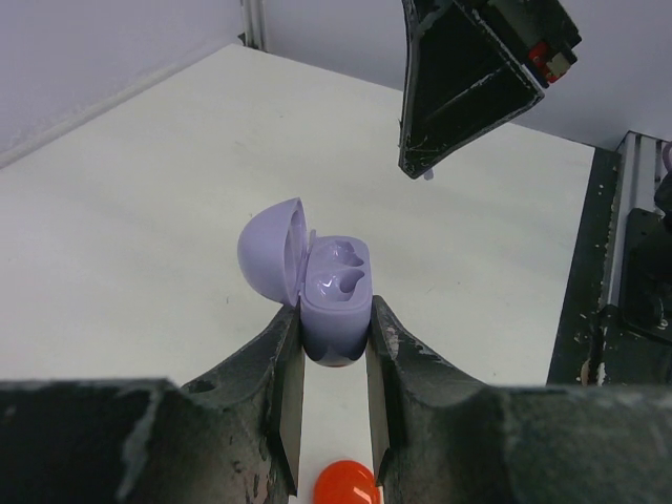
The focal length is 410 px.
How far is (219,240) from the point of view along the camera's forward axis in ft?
1.535

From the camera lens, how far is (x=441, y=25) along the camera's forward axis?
0.576 ft

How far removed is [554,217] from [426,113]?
0.386 m

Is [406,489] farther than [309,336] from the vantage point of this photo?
No

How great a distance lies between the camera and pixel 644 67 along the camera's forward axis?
23.28 inches

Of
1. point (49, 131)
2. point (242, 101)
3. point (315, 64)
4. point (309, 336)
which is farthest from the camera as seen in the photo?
point (315, 64)

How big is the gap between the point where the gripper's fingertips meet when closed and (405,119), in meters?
0.113

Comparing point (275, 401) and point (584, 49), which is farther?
point (584, 49)

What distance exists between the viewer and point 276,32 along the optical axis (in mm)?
840

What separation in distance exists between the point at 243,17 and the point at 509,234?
69.6cm

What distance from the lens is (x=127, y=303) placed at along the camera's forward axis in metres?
0.406

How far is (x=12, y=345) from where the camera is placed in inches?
14.61

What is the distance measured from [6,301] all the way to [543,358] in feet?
1.725

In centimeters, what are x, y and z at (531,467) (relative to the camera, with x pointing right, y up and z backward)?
(1.4, -1.6, -3.1)

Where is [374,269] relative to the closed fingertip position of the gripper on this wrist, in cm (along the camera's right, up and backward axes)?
(3.7, -0.1, -30.0)

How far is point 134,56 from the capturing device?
65.4cm

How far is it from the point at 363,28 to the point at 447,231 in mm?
471

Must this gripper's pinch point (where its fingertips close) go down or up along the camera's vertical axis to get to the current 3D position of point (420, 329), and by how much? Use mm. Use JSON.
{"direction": "down", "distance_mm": 57}

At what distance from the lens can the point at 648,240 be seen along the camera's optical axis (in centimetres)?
45.2

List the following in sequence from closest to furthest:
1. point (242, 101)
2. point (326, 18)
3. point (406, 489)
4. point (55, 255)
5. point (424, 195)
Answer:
point (406, 489) → point (55, 255) → point (424, 195) → point (242, 101) → point (326, 18)

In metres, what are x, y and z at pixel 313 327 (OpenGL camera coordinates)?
(-0.008, -0.020, -0.110)

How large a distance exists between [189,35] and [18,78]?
0.303m

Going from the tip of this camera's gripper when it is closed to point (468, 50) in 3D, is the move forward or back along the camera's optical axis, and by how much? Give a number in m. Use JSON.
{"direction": "forward", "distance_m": 0.033}

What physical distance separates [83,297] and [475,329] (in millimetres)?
393

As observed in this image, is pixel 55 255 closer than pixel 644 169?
Yes

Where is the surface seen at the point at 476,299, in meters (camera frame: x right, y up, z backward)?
(0.140, -0.051, -0.427)

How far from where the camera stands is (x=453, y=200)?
0.531 meters
